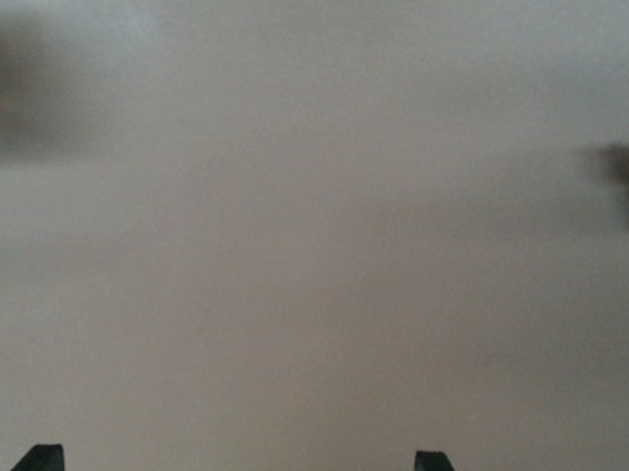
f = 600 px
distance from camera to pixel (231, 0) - 46.9 cm
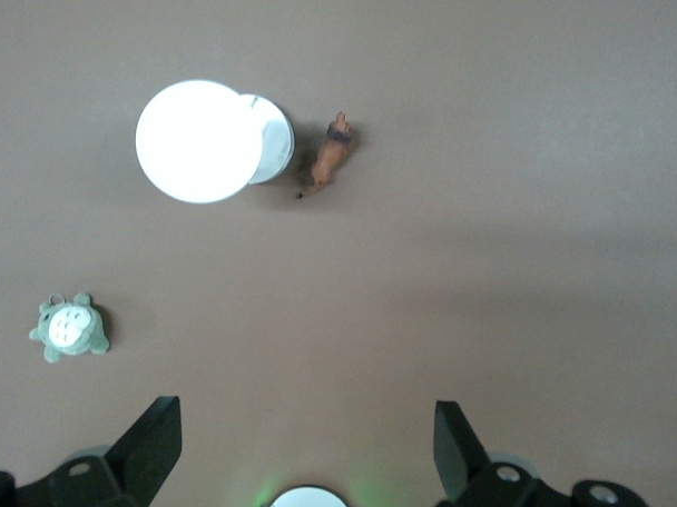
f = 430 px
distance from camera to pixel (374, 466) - 71.8 cm
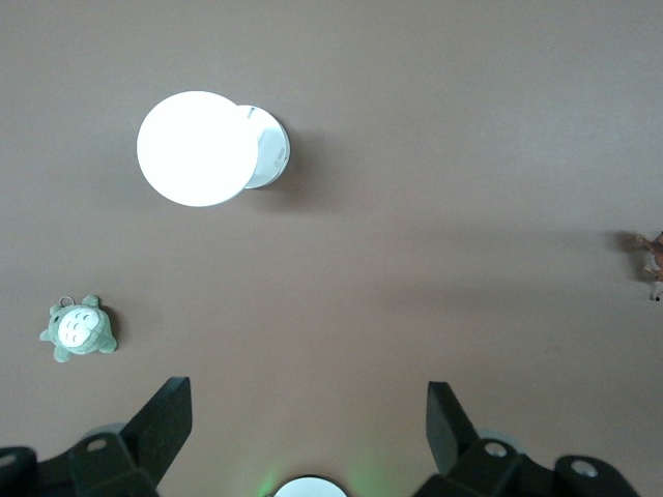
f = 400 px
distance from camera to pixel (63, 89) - 60.4 cm
